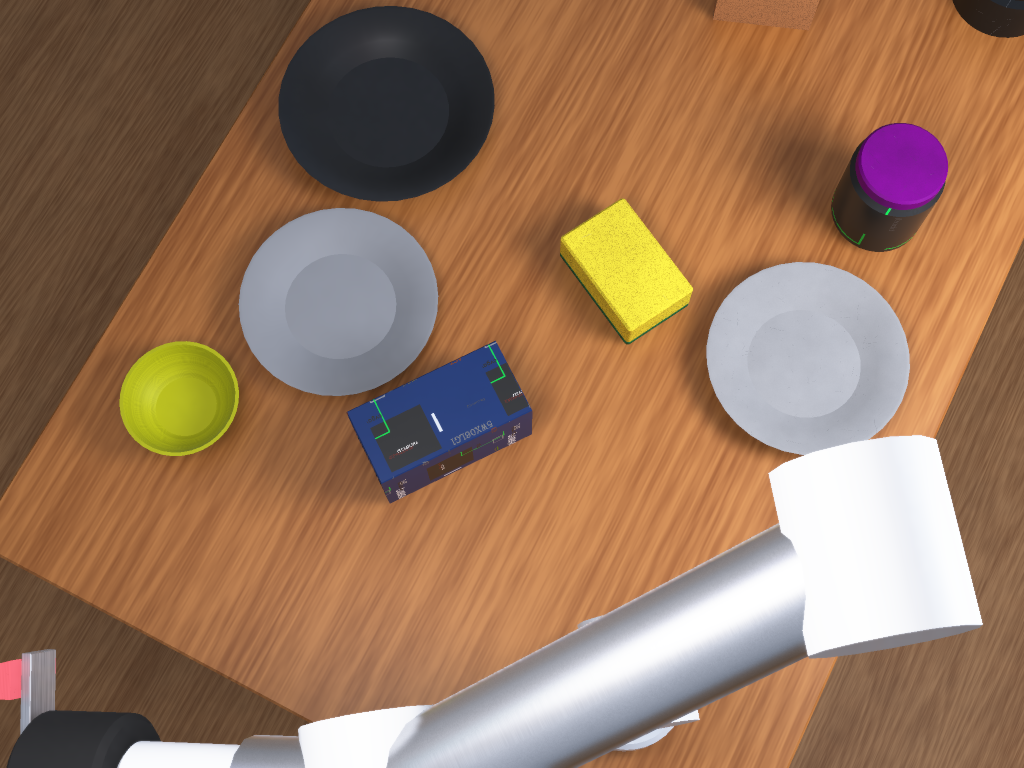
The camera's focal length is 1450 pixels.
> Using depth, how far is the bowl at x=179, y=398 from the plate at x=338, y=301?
0.16 meters
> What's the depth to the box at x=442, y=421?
1.15 meters
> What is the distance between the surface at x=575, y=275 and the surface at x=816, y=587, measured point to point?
0.70 meters
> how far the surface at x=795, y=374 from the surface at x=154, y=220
1.13 meters
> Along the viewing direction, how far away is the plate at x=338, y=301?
1.26 meters
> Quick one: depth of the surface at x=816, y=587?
0.58 meters
